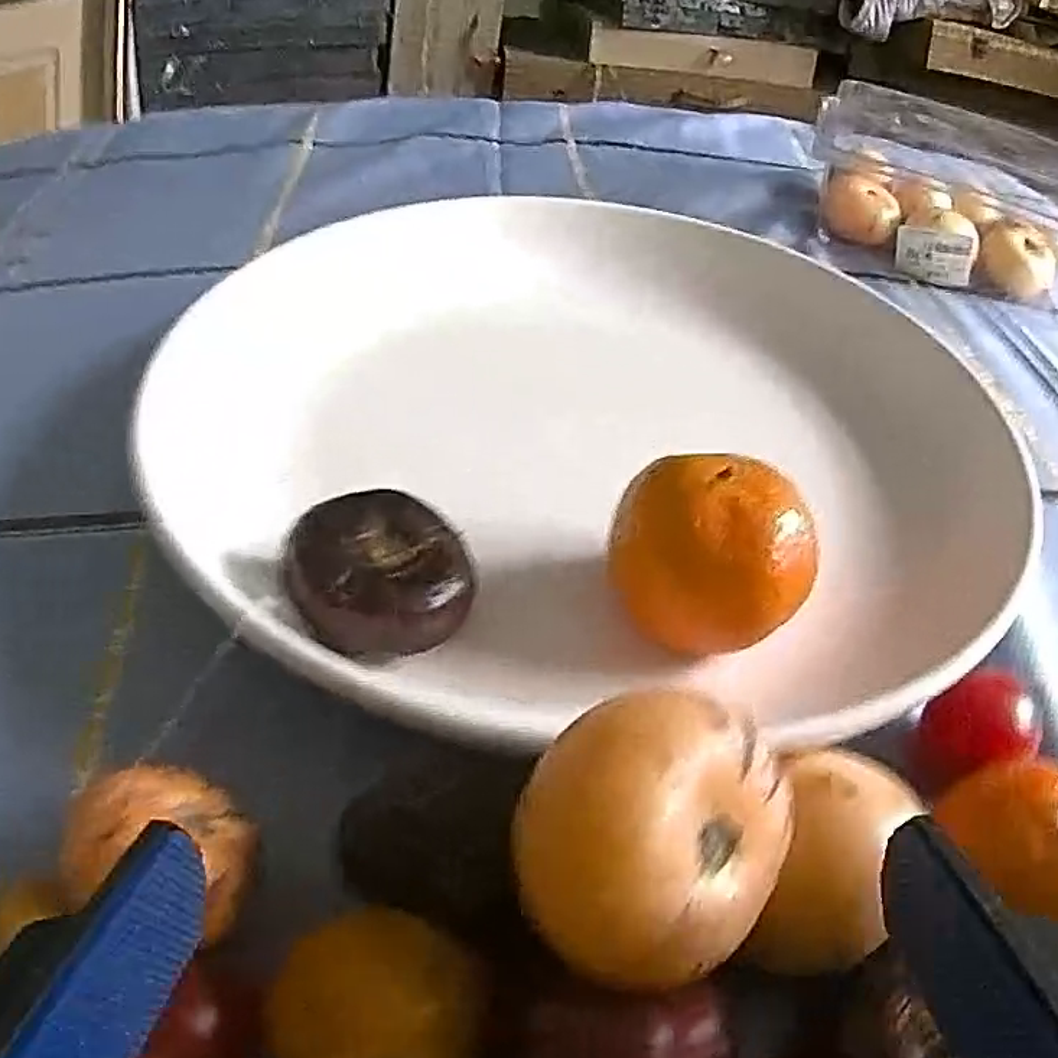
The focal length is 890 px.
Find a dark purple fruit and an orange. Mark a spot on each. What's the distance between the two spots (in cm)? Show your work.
Dark purple fruit: at (380, 570), depth ≈ 18.8 cm
Orange: at (712, 570), depth ≈ 18.5 cm
Gap across the image ≈ 7.0 cm
Depth gap = 18.8 − 18.5 = 0.3 cm
Straight-line distance = √(gap across the image² + depth gap²) = √(7.0² + 0.3²) = 7.0 cm
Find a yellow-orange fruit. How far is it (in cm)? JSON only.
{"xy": [651, 837], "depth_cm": 12.1}
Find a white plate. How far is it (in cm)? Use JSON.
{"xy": [543, 293], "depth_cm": 32.5}
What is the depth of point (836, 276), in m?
0.311
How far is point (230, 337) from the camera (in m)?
0.256
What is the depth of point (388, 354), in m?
0.292
